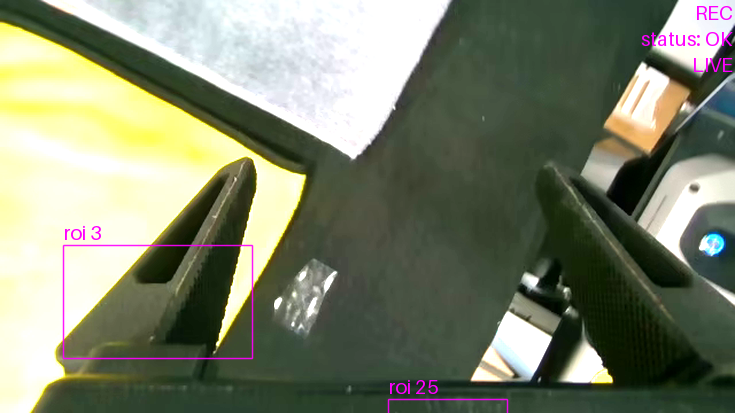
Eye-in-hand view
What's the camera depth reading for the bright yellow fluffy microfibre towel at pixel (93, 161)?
279mm
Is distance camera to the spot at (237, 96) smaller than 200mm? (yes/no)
no
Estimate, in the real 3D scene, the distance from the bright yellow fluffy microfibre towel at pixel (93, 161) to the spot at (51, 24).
109mm
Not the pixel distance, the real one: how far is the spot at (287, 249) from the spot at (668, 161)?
314mm
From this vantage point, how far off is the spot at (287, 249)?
286mm
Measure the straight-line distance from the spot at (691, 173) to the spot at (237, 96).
360mm
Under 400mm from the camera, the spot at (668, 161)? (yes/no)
yes
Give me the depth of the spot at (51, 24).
280mm
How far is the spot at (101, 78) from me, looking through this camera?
279mm
